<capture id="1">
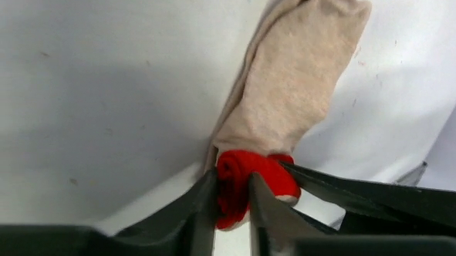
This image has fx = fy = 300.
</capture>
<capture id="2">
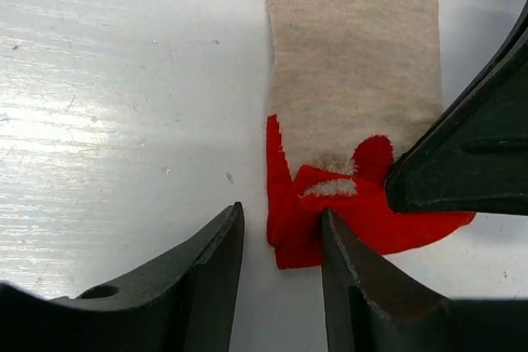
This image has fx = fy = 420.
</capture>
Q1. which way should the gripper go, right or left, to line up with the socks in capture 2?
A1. Right

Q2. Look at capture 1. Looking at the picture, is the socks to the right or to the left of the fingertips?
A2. Right

